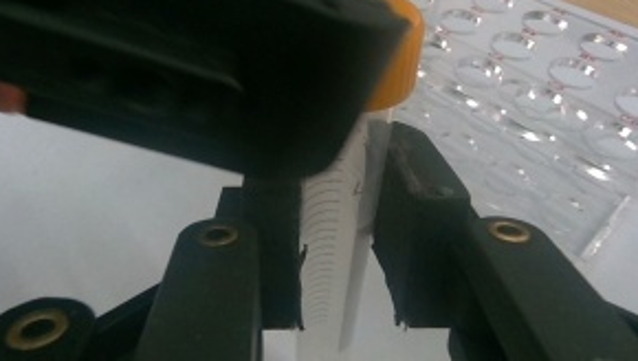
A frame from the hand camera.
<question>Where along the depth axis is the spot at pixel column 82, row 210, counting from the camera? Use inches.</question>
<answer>about 8.5 inches</answer>
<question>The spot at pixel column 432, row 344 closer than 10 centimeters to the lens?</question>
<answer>no</answer>
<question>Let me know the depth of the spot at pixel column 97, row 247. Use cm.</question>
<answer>about 20.2 centimeters</answer>
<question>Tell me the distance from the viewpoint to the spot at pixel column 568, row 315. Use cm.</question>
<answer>about 5.7 centimeters</answer>
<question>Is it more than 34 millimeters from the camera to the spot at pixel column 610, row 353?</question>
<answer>yes</answer>
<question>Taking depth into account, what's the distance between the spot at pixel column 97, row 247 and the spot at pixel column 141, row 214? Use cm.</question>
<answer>about 2.3 centimeters</answer>
